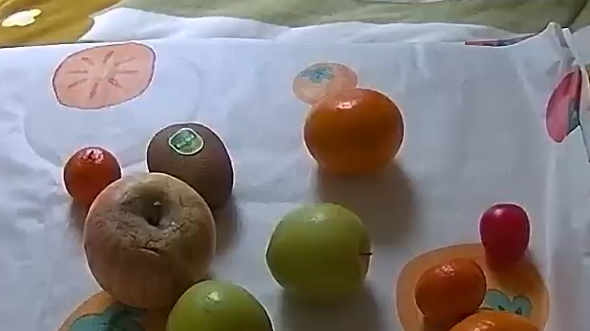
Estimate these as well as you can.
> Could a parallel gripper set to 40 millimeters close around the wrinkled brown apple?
No.
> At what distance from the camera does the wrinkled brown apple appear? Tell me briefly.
That's 345 millimeters.
